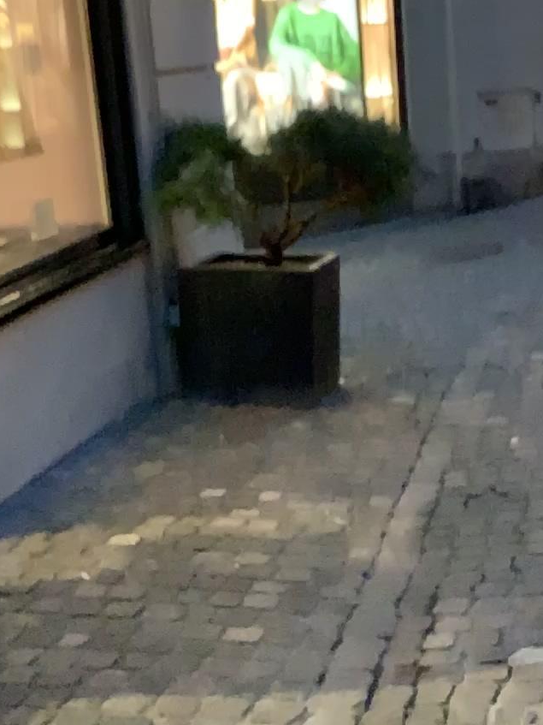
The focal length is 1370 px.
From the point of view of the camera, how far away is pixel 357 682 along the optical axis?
124 inches

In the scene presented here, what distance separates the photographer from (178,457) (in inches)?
196

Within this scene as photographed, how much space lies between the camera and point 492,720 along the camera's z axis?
9.38 ft

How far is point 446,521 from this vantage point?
417cm

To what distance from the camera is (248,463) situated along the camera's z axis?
489cm
